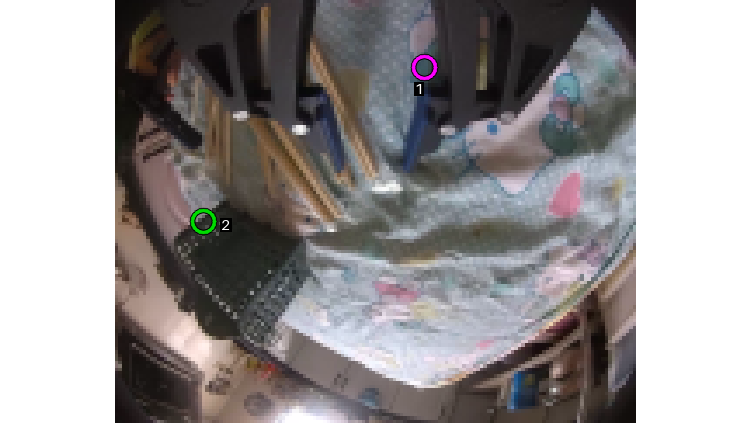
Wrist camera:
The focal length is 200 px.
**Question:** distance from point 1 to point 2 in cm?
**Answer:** ~32.3 centimetres

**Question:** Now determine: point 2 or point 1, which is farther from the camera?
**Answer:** point 2

